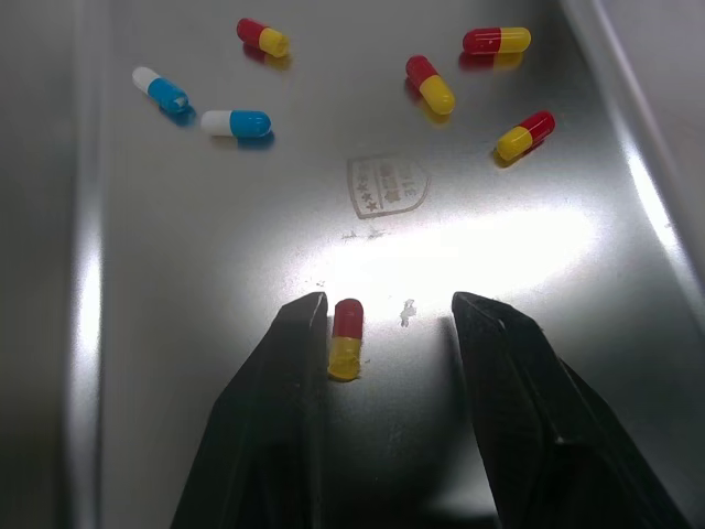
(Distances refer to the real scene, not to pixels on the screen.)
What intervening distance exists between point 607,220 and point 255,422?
0.351 feet

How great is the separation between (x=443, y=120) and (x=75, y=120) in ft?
0.37

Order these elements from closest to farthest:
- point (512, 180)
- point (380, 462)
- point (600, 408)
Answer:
point (600, 408), point (380, 462), point (512, 180)

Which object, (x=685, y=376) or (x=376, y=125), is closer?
(x=685, y=376)

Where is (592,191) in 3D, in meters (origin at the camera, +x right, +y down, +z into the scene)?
(0.067, -0.021, 0.121)

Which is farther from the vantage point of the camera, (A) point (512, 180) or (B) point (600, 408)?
(A) point (512, 180)

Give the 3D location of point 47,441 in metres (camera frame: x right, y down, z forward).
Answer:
(-0.072, 0.042, 0.101)

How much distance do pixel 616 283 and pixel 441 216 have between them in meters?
0.05

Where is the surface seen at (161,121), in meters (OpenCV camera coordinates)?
(-0.061, -0.045, 0.135)

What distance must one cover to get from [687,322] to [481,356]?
0.221ft

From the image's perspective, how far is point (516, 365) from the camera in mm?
68

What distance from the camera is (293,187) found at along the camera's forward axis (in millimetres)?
126

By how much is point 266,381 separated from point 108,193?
92 mm

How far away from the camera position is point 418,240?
0.393 feet

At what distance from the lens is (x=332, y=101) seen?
0.14 m

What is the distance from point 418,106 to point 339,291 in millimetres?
64

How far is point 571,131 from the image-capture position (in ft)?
0.42

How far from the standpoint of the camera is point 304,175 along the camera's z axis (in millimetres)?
128

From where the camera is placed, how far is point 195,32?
5.78 inches

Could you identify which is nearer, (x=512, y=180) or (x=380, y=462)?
(x=380, y=462)

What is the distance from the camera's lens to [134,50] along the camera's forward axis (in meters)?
0.14

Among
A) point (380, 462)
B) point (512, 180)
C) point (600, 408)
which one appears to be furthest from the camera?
point (512, 180)

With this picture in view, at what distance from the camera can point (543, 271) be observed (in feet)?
0.38
